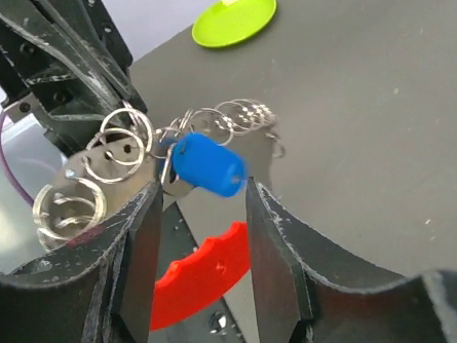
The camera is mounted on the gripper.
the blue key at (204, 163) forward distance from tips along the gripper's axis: 1.1cm
